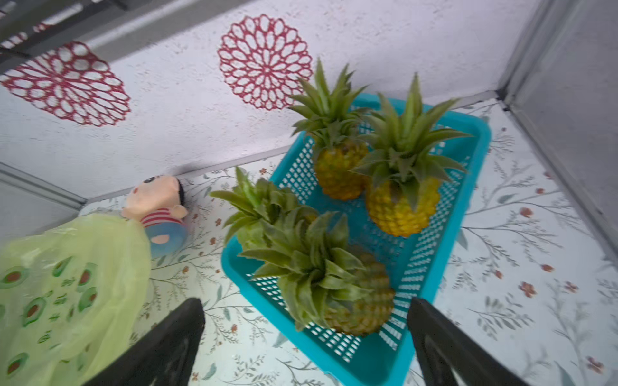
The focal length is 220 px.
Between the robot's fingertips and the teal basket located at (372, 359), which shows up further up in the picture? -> The robot's fingertips
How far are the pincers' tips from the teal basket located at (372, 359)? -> Approximately 8.0 inches
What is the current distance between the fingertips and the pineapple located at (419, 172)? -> Approximately 7.1 inches
